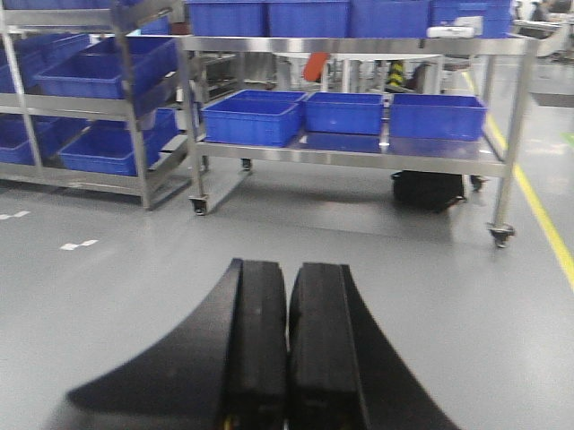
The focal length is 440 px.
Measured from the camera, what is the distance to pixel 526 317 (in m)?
1.519

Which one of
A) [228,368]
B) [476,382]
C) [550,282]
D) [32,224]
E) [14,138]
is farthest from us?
[14,138]

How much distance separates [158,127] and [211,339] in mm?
2510

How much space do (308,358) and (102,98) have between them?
7.310 feet

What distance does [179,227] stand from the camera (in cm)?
210.8

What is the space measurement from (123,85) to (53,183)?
29.36 inches

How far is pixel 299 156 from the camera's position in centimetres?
200.6

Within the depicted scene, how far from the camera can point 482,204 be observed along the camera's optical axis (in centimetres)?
232.4

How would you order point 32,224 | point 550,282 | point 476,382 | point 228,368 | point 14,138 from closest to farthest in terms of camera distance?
1. point 228,368
2. point 476,382
3. point 550,282
4. point 32,224
5. point 14,138

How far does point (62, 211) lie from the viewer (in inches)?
90.00

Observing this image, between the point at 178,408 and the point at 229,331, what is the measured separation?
0.077 ft

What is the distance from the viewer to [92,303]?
1.599 metres

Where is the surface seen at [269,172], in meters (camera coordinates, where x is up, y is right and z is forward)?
(0.141, -0.047, 2.779)

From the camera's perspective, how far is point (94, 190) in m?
2.315

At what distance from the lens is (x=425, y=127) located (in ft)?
7.183

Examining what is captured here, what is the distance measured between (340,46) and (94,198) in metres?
1.523

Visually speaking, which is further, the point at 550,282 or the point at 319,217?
the point at 319,217

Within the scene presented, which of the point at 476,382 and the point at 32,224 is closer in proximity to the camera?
the point at 476,382

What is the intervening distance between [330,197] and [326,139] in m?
0.377

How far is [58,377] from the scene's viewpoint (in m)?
1.286

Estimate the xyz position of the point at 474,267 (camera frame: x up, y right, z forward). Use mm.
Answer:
(-291, 792, 1794)

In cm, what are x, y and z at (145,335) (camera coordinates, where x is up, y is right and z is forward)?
(-45.4, -42.3, 144.2)
